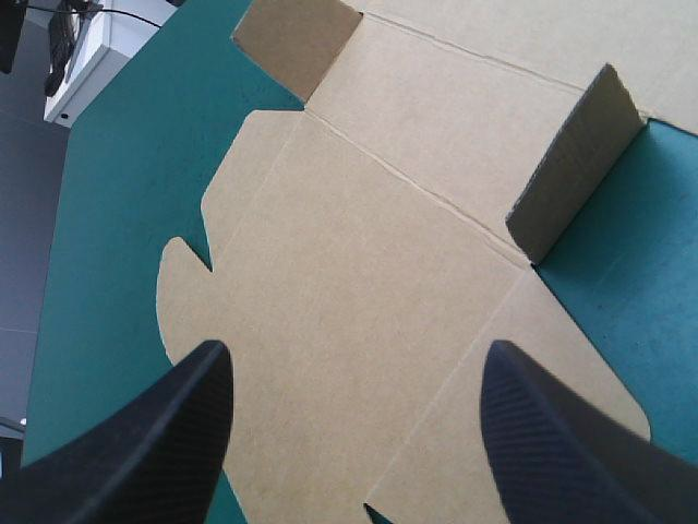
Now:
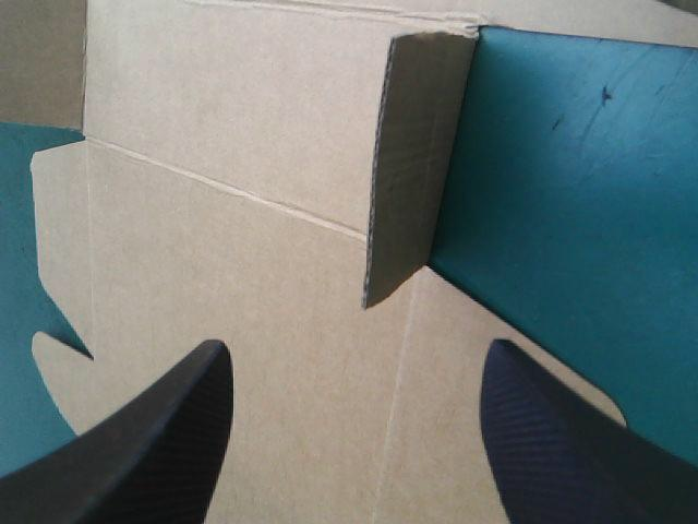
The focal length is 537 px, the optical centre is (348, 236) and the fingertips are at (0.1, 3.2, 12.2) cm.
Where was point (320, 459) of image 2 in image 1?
[367, 400]
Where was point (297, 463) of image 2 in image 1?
[344, 399]
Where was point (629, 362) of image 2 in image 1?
[671, 388]
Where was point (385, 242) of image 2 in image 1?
[523, 214]
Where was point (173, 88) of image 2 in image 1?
[392, 96]
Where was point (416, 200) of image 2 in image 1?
[558, 200]
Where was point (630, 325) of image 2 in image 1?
[685, 361]
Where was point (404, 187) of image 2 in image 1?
[557, 179]
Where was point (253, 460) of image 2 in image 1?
[306, 387]
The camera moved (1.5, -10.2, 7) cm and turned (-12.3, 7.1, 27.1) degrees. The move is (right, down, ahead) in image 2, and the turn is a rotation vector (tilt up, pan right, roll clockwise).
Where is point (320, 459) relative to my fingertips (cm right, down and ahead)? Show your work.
In image 1: (367, 400)
Lens distortion: small
Without the rotation = (367, 400) rotated by (12.3, -7.1, -27.1) degrees = (347, 273)
Parallax in y = 273 − 459 = -186 px
Pixels from centre = 273 − 236 = 37 px
Depth = (focal length × move down − pixels from centre × move ahead) ÷ parallax = (537 × (-10.2) − 37 × 7) ÷ (-186) = (-5477.4 − 259) ÷ (-186) = -5736.4 ÷ (-186) = 30.8 cm
Right of the camera = (x − centre x) × depth ÷ focal length = (320 − 348) × 30.8 ÷ 537 = -1.6 cm
Down from the camera = (y − centre y) × depth ÷ focal length = (459 − 236) × 30.8 ÷ 537 = 12.8 cm
Offset = (right, down, depth) − fingertips = (-1.6, 12.8, 30.8) − (0.1, 3.2, 12.2) = (-1.7, 9.6, 18.6) cm
Between the fingers? no
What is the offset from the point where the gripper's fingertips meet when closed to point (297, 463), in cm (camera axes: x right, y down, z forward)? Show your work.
In image 1: (344, 399)
Lens distortion: small
Without the rotation = (344, 399) rotated by (12.3, -7.1, -27.1) degrees = (327, 283)
Parallax in y = 283 − 463 = -180 px
Pixels from centre = 283 − 236 = 47 px
Depth = (focal length × move down − pixels from centre × move ahead) ÷ parallax = (537 × (-10.2) − 47 × 7) ÷ (-180) = (-5477.4 − 329) ÷ (-180) = -5806.4 ÷ (-180) = 32.3 cm
Right of the camera ≈ -3.0 cm
Down from the camera ≈ 13.5 cm
Offset = (right, down, depth) − fingertips = (-3.0, 13.5, 32.3) − (0.1, 3.2, 12.2) = (-3.1, 10.3, 20.1) cm
Between the fingers? no
